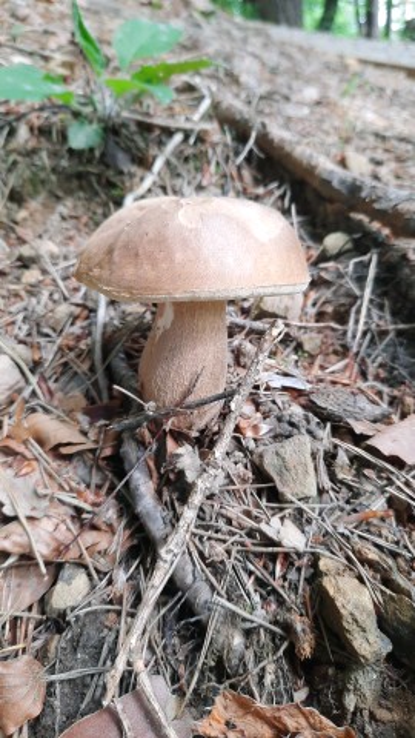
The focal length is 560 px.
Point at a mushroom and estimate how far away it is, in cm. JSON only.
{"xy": [189, 283], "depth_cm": 21.2}
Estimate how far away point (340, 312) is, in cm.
33.7
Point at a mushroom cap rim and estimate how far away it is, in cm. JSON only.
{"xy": [195, 294], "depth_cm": 21.3}
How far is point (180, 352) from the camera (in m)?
0.272
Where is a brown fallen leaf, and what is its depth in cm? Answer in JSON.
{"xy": [51, 434], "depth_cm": 26.6}
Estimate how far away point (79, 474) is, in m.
0.265
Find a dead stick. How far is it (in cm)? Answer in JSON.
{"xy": [182, 535], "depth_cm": 21.8}
